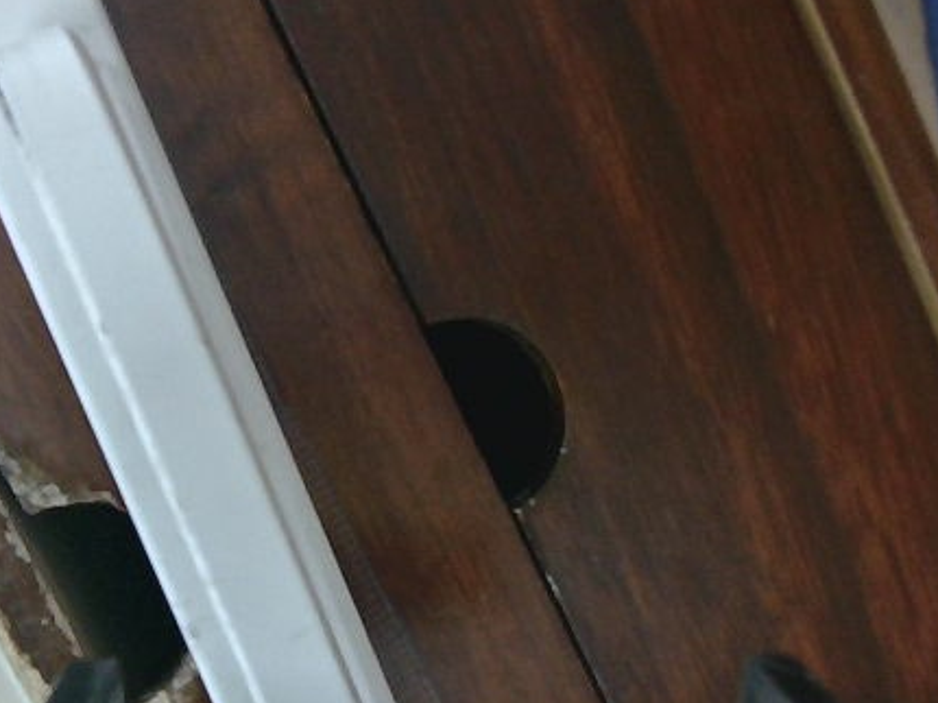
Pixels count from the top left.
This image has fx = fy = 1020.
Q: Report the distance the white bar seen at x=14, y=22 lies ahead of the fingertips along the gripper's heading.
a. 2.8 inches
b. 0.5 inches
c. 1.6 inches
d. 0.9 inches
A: d
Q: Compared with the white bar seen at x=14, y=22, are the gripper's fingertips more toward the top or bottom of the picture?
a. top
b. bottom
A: b
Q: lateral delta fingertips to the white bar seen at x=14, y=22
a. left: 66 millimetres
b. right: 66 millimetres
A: a
